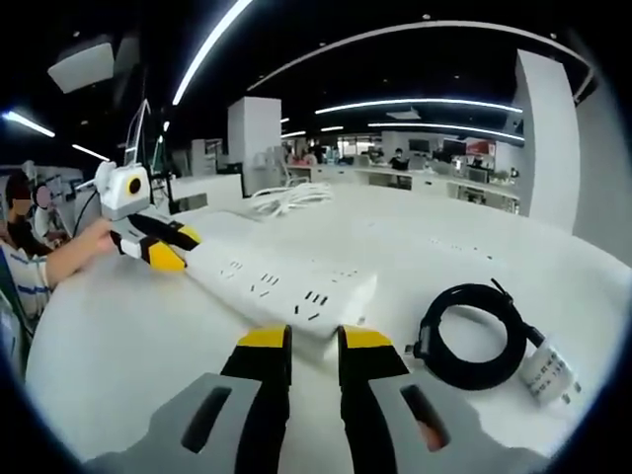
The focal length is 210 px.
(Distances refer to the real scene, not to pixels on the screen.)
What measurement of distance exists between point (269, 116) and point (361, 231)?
4.88 metres

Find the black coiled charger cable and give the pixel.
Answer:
(473, 336)

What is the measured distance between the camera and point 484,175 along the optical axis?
2.34 meters

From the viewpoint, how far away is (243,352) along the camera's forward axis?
0.08 m

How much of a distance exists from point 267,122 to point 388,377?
5.06m

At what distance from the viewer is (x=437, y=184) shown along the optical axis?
1.83 metres

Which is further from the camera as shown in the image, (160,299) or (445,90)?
(445,90)

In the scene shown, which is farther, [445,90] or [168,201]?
[445,90]

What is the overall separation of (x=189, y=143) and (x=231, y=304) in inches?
222.98

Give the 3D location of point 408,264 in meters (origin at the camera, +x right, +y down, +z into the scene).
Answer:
(0.121, 0.035, 0.247)

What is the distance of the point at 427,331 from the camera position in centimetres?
11.8

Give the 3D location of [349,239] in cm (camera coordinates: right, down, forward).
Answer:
(5.6, 0.4, 33.1)

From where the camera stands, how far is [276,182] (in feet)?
11.85

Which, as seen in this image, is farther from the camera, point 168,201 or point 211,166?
point 211,166

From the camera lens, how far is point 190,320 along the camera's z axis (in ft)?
0.50

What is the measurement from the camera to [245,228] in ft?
1.29

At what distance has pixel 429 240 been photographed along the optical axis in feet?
1.05

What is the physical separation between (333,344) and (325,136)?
18.427 feet
